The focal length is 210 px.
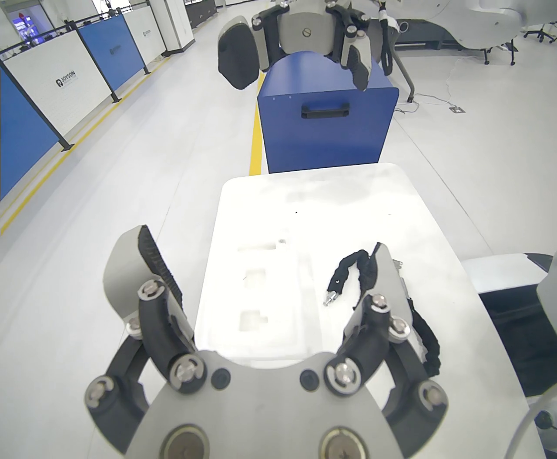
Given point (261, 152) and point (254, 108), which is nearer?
point (261, 152)

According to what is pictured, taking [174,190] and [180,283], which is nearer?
[180,283]

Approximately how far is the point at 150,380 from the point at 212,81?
390.2cm

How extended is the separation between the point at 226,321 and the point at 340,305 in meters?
0.237

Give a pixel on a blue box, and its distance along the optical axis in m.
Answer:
[322,131], 0.672 m

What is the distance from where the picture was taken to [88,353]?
40.18 inches

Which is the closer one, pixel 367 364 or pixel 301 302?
pixel 367 364

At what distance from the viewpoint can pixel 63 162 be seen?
92.44 inches

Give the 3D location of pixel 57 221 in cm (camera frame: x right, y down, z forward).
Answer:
(-181.2, -10.8, 169.6)

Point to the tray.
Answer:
(304, 277)

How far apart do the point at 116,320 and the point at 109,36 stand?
185.03 inches

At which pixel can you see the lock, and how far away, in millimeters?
(342, 272), 459 millimeters

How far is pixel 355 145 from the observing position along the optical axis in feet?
2.272

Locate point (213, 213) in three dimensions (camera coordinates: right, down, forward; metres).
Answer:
(-0.388, -0.146, 1.508)

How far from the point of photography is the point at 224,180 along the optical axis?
5.650ft

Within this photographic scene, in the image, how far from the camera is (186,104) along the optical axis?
2.838 meters

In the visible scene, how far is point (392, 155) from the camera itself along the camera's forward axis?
65.48 inches

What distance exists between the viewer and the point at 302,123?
66.4 cm

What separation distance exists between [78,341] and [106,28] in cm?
478.3

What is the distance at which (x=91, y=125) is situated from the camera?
289.1 cm
